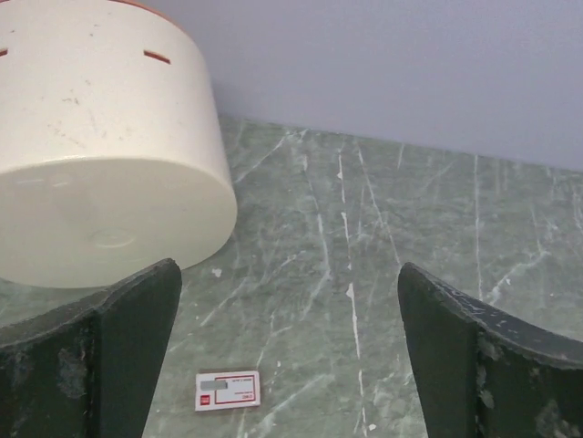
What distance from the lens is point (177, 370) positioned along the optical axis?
43.5 cm

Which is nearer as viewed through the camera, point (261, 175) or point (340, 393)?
point (340, 393)

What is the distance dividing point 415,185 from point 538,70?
9.60 inches

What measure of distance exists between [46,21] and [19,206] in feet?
0.47

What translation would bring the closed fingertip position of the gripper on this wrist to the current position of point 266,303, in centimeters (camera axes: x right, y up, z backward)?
(-3.0, -8.8, -34.7)

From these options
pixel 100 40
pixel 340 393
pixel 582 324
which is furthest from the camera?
pixel 582 324

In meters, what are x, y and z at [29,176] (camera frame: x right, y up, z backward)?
(-0.171, 0.028, -0.261)

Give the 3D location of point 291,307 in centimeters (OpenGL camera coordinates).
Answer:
(0.0, -11.3, -50.1)

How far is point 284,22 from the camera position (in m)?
0.51

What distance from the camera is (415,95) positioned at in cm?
61.0

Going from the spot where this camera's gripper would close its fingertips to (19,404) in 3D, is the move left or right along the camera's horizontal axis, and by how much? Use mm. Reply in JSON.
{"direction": "left", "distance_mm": 44}

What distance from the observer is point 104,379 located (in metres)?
0.09

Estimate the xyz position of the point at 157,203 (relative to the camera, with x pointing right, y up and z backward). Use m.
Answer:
(-0.110, 0.013, -0.327)

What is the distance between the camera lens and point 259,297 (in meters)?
0.50

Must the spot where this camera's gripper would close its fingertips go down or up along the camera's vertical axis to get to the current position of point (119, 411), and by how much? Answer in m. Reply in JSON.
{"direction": "down", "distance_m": 0.031}

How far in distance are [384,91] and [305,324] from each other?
370 mm

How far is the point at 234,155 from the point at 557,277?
55.4 centimetres

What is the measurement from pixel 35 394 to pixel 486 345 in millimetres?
85

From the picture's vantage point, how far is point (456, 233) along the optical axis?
62.2 centimetres

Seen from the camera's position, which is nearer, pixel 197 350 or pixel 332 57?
pixel 197 350

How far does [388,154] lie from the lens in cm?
67.7

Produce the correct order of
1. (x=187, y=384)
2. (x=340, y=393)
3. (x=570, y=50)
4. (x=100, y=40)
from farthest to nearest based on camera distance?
1. (x=570, y=50)
2. (x=340, y=393)
3. (x=187, y=384)
4. (x=100, y=40)

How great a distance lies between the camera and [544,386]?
2.29 inches

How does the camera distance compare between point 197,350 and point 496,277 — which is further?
point 496,277

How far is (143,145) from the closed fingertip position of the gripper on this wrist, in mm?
180

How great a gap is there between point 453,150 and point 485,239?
186mm

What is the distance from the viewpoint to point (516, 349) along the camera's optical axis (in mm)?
68
